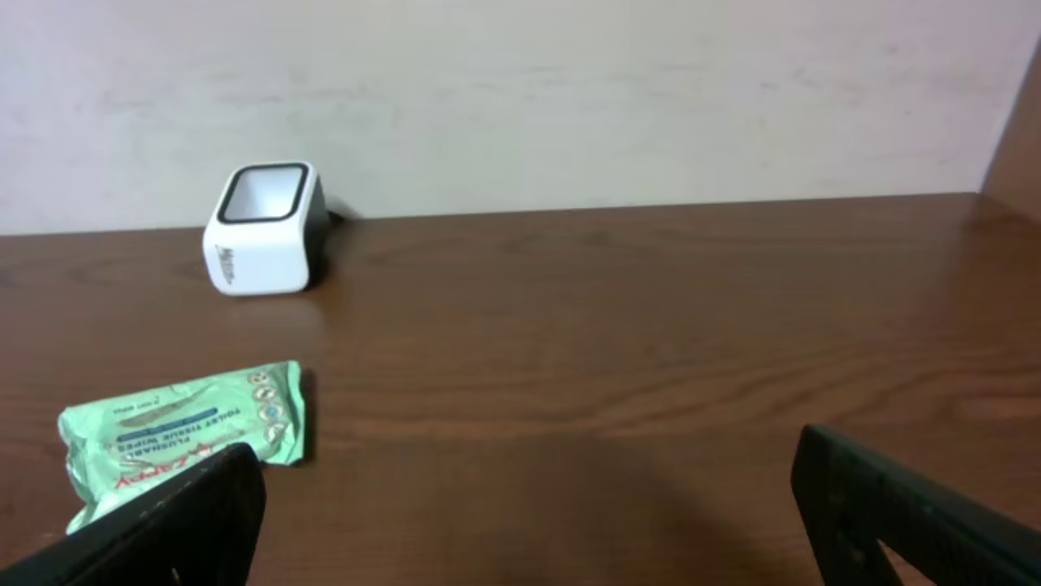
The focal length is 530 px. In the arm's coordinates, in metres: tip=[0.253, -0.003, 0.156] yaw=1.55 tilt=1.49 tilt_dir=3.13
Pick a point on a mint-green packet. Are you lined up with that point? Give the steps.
Mint-green packet: at (142, 433)
Where the gripper would land, going straight down: below the image
Gap right in the image ≈ -0.213 m
Gap up in the image ≈ 0.144 m
Image right, in the arm's axes = (cos(yaw), sin(yaw)) = (cos(1.55), sin(1.55)) = (0.021, 1.000)
Image up, in the arm's axes = (-sin(yaw), cos(yaw)) = (-1.000, 0.021)
Move = gap right × image right + gap up × image up = -0.213 × (0.021, 1.000) + 0.144 × (-1.000, 0.021) = (-0.148, -0.210) m
Target = tip + move = (0.253, -0.003) + (-0.148, -0.210) = (0.105, -0.213) m
Length of the move = √((-0.148)² + (-0.210)²) = 0.257 m
Lined up (within 0.02 m)? 0.257 ≥ 0.02, so no
